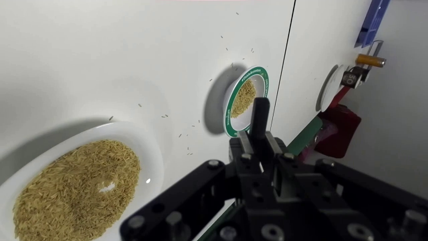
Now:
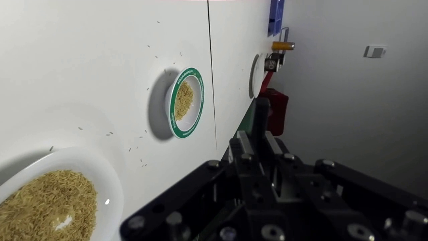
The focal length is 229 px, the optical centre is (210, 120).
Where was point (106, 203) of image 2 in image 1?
[147, 181]
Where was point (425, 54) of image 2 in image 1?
out of view
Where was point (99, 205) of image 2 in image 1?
[140, 181]
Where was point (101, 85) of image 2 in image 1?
[167, 68]
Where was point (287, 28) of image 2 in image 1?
[380, 41]
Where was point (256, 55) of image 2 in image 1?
[336, 65]
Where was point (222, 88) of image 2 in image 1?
[288, 94]
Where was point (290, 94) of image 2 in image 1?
[364, 116]
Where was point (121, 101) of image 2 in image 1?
[183, 87]
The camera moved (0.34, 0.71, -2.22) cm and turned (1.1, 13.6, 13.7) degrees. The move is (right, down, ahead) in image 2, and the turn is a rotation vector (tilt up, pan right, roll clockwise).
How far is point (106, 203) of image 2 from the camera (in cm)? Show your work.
Match in image 1: (147, 181)
Lens distortion: small
Without the rotation = (147, 181) rotated by (-1.1, -13.6, -13.7) degrees = (102, 213)
Disparity in y = 213 - 203 = 10 px
Pixels from centre = 213 - 120 = 93 px
Depth = (focal length * move down - pixels from centre * move ahead) / disparity = (229 * 0.71 - 93 * (-2.22)) / 10 = (162.59 - (-206.46)) / 10 = 369.05 / 10 = 36.9 cm
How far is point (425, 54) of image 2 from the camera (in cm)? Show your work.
Match in image 1: out of view, so can't triangulate
Depth by eye ≈ 170.5 cm
